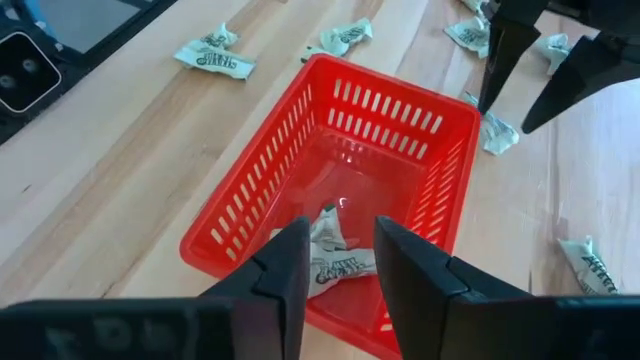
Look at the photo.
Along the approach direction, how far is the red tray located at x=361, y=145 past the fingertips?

14.3 centimetres

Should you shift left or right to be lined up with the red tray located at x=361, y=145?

Right

